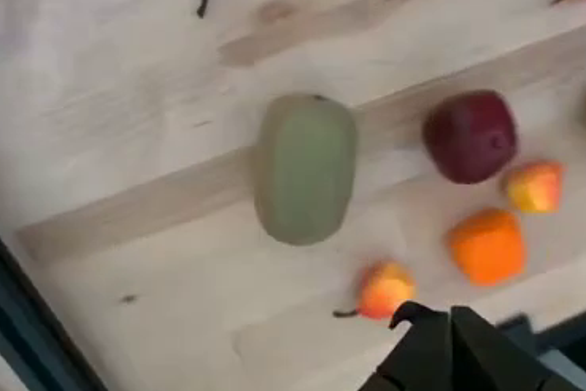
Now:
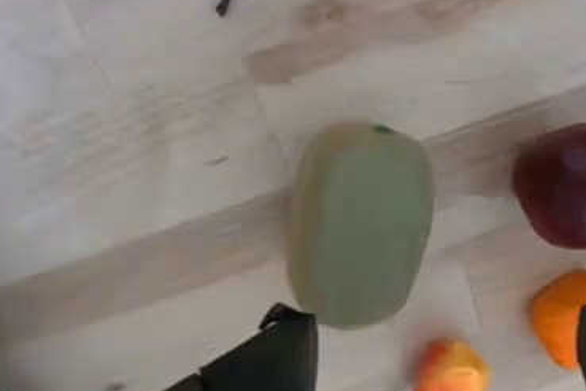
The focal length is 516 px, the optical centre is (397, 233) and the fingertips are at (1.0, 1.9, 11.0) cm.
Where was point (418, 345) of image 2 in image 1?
[361, 269]
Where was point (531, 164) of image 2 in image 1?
[432, 124]
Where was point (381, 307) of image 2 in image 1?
[320, 225]
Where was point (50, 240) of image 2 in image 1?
[80, 183]
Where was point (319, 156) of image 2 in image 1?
[273, 117]
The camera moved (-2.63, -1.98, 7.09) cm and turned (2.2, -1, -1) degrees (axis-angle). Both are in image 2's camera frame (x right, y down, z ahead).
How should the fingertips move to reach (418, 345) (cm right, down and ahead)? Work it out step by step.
In image 1: (361, 269)
Lens distortion: small
Corrected for the turn = (361, 269) rotated by (-2.2, 1, 1) degrees = (369, 288)
Parallax in y = 288 - 345 = -57 px
Pixels from centre = 288 - 233 = 55 px
Depth = (focal length × move down - pixels from centre × move ahead) / parallax = (516 × (-1.98) - 55 × 7.09) / (-57) = (-1021.68 - 389.95) / (-57) = -1411.63 / (-57) = 24.8 cm
Right of the camera = (x - centre x) × depth / focal length = (418 - 397) × 24.8 / 516 = 1.0 cm
Down from the camera = (y - centre y) × depth / focal length = (345 - 233) × 24.8 / 516 = 5.4 cm
From the fingertips = (right, down, depth) - fingertips = (1.0, 5.4, 24.8) - (1.0, 1.9, 11.0) = (0.0, 3.5, 13.8) cm
Would the fingertips close on that exact spot? no
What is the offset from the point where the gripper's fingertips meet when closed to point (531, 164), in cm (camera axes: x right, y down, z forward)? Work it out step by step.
In image 1: (432, 124)
Lens distortion: small
Corrected for the turn = (432, 124) rotated by (-2.2, 1, 1) degrees = (442, 145)
Parallax in x = 442 - 531 = -89 px
Pixels from centre = 442 - 397 = 45 px
Depth = (focal length × move right - pixels from centre × move ahead) / parallax = (516 × (-2.63) - 45 × 7.09) / (-89) = (-1357.08 - 319.05) / (-89) = -1676.13 / (-89) = 18.8 cm
Right of the camera = (x - centre x) × depth / focal length = (531 - 397) × 18.8 / 516 = 4.9 cm
Down from the camera = (y - centre y) × depth / focal length = (164 - 233) × 18.8 / 516 = -2.5 cm
From the fingertips = (right, down, depth) - fingertips = (4.9, -2.5, 18.8) - (1.0, 1.9, 11.0) = (3.9, -4.4, 7.8) cm
Would the fingertips close on that exact spot? no
